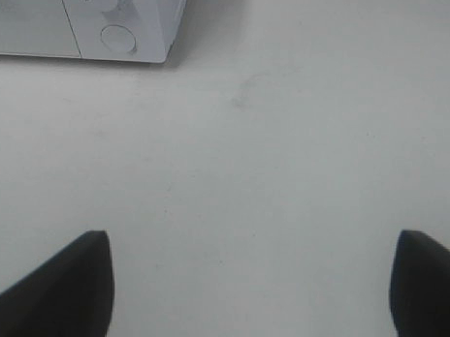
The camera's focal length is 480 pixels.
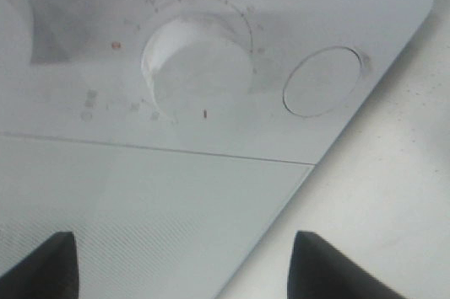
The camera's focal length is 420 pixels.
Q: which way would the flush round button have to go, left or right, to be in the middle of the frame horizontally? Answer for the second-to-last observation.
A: right
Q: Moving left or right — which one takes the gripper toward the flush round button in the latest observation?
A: right
